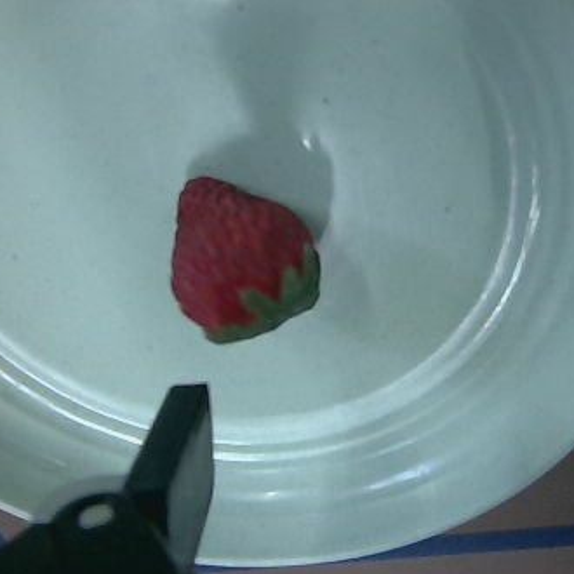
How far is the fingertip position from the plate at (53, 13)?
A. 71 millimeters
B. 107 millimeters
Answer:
B
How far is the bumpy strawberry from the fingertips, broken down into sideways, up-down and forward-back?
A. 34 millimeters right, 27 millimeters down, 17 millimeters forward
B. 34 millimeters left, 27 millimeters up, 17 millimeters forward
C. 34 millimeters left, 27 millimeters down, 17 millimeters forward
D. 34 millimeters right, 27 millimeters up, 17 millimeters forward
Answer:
B
